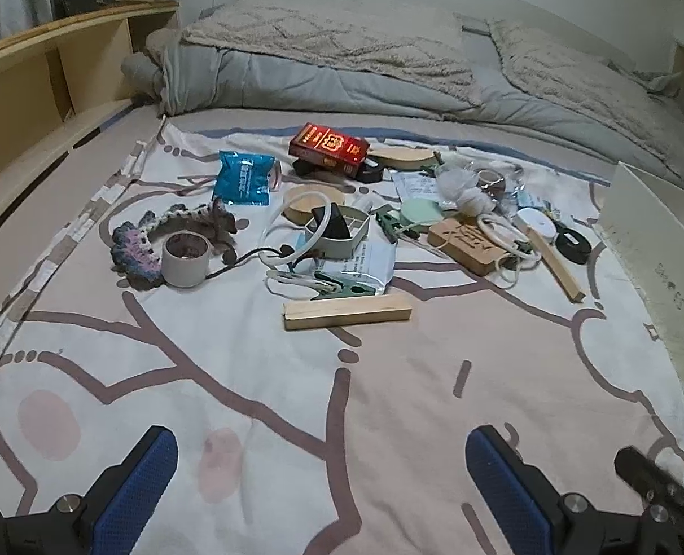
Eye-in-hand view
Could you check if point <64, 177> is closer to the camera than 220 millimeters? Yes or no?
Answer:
No
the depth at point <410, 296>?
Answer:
Approximately 283 millimeters
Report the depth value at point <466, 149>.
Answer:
Approximately 468 millimeters
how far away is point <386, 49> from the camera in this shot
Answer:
Approximately 678 millimeters
